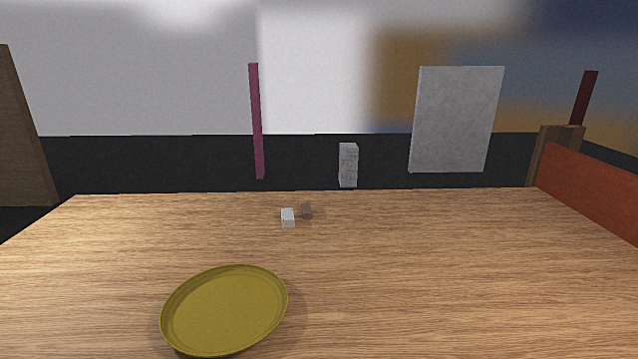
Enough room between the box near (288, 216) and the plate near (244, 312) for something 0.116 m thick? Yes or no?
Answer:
yes
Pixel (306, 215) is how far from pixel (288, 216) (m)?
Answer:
0.054
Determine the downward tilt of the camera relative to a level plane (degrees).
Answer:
23
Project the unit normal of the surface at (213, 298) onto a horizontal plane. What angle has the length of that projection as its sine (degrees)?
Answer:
0
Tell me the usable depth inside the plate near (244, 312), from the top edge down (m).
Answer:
0.014
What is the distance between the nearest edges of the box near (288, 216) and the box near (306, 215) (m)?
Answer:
0.026
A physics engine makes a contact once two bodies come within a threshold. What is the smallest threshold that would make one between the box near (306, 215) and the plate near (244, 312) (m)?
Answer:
0.236
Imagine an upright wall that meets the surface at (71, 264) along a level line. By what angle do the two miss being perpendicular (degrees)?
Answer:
0
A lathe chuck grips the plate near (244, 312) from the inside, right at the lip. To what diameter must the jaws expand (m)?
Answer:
0.212
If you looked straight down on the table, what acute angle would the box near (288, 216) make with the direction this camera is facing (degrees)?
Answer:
9
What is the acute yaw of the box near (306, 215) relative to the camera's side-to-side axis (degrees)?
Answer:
82
